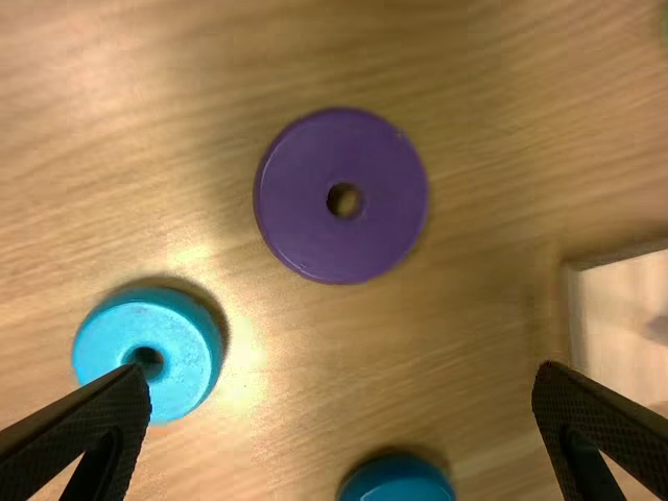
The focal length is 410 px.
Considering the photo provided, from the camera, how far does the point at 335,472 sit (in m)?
0.220

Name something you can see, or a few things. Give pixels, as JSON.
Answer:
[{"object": "purple ring", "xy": [365, 231]}]

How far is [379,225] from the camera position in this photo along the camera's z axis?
17.7 centimetres

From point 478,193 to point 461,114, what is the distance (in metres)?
0.039

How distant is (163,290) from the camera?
0.595ft

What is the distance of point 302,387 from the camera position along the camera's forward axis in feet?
0.681

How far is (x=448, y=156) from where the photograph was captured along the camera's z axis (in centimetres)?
19.4

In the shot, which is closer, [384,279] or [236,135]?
[236,135]

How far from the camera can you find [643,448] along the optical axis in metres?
0.058

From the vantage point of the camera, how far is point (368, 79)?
0.182 m

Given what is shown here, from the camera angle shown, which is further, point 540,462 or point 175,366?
point 540,462

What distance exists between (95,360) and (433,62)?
19.8cm

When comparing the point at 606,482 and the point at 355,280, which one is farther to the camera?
the point at 355,280

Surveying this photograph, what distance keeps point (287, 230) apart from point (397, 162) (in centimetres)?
5.4

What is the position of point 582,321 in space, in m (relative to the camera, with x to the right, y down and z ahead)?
(0.121, 0.036, 0.199)

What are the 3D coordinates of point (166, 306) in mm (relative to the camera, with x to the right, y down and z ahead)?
(-73, 25, 173)

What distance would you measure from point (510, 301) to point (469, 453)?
3.59 inches

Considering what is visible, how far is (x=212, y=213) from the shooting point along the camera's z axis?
0.607 ft
